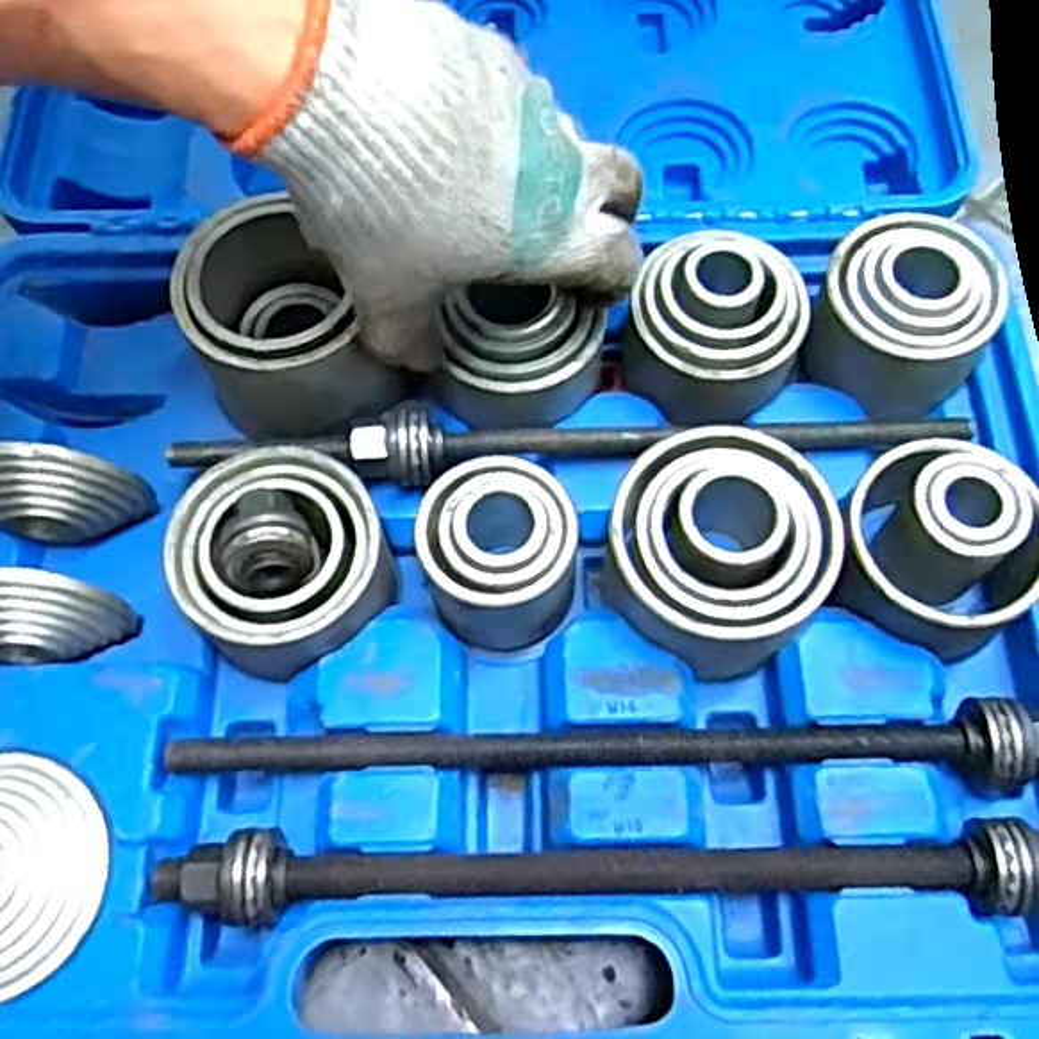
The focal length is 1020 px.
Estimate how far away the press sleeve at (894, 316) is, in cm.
44.7
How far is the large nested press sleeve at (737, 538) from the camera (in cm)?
40.3
